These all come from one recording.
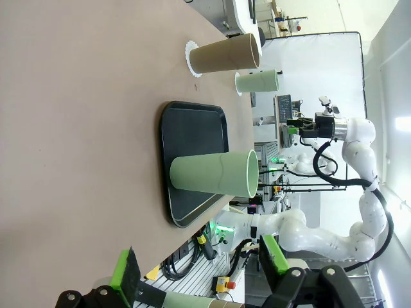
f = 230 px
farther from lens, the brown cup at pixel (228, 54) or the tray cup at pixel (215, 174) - The brown cup.
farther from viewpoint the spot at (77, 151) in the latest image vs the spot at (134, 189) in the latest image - The spot at (134, 189) in the latest image.
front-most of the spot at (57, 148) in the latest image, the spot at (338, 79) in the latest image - The spot at (57, 148) in the latest image.
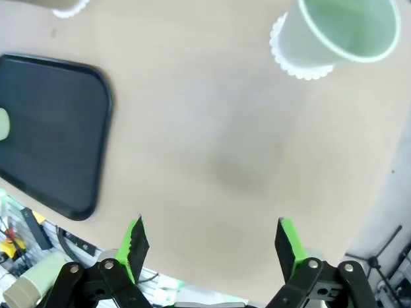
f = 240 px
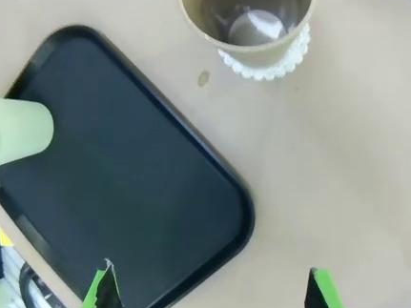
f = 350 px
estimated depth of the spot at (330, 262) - 355 mm.
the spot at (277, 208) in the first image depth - 2206 mm.
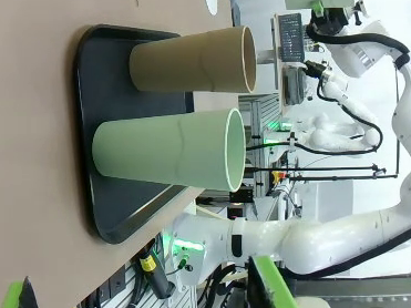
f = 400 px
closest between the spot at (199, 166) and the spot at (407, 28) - The spot at (199, 166).
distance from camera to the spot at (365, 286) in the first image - 2727 mm.
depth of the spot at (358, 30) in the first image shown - 2600 mm.
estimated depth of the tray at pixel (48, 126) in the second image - 348 mm.
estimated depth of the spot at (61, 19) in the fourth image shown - 378 mm.
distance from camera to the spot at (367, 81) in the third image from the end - 272 mm.
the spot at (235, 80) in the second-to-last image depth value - 358 mm.
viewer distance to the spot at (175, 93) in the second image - 313 mm.
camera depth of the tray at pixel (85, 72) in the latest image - 423 mm.
